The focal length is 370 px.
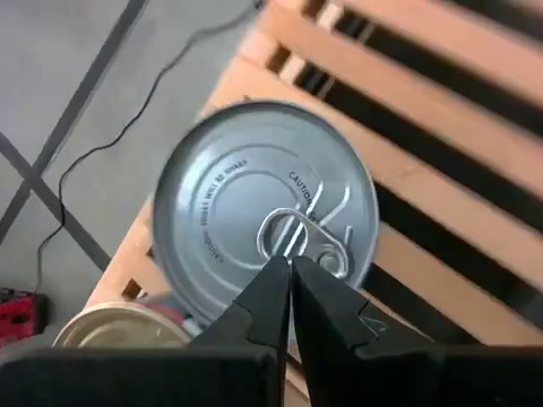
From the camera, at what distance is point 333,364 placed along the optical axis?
6.7cm

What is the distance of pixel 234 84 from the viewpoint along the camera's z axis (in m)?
0.168

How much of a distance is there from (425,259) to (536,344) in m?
0.045

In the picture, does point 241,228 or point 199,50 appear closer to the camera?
point 241,228

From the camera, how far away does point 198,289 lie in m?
0.123

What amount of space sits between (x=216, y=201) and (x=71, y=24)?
1.747 metres

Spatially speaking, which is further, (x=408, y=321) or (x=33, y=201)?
(x=33, y=201)

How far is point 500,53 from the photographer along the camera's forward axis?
13.5 centimetres

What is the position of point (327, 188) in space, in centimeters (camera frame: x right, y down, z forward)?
(1.8, -0.5, 12.0)

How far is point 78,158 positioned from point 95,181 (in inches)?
5.17

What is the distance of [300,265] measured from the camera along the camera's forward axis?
0.318ft

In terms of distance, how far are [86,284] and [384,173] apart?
1555 mm

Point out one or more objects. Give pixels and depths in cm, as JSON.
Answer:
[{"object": "silver can lid", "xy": [265, 231], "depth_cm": 12.2}]

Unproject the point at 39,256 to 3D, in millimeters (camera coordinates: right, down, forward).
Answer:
(-1004, 227, 1525)

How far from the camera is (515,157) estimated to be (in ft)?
0.440

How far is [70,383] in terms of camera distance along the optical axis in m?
0.034

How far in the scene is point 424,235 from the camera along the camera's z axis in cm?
14.6

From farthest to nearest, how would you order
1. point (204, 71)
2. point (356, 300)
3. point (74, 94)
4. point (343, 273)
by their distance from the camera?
point (74, 94)
point (204, 71)
point (343, 273)
point (356, 300)
